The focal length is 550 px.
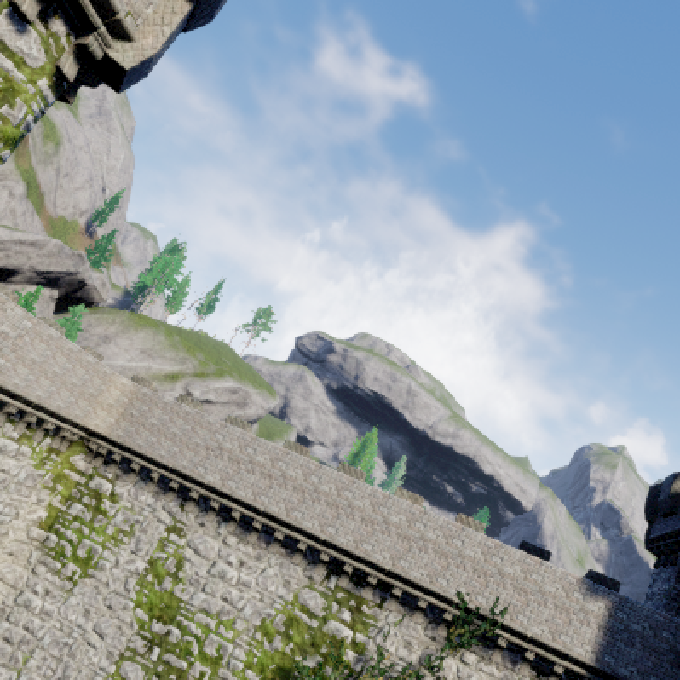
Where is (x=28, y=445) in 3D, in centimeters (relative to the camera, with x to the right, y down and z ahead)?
(-1194, 425, 2196)

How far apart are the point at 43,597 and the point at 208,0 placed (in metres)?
21.7

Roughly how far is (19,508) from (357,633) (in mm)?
14356

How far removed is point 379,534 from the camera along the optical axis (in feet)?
65.1

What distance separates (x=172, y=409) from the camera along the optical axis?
2385 cm

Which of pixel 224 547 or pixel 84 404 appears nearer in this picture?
pixel 224 547

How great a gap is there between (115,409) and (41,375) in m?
3.91

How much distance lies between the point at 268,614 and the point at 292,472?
530 cm

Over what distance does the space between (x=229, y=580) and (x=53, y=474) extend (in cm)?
887

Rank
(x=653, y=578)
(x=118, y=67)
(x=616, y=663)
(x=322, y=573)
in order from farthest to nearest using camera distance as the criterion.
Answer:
(x=653, y=578), (x=322, y=573), (x=616, y=663), (x=118, y=67)

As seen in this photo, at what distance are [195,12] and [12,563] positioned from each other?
21.6 metres

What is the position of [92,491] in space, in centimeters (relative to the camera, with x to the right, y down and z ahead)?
(-1025, 652, 2338)

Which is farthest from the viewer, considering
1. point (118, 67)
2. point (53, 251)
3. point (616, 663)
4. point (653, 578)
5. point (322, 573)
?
point (53, 251)

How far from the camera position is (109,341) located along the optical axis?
63.6 meters

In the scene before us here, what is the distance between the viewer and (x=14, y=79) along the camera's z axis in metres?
9.04

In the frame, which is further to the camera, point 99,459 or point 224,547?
point 99,459

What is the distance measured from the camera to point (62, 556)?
22345 mm

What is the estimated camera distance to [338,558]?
19.8m

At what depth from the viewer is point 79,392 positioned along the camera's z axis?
74.8 ft

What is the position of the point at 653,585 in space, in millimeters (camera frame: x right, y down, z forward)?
(14248, 11180, 22596)

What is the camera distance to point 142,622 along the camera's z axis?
809 inches

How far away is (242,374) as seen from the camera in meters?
73.7

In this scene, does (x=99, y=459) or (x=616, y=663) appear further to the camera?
(x=99, y=459)
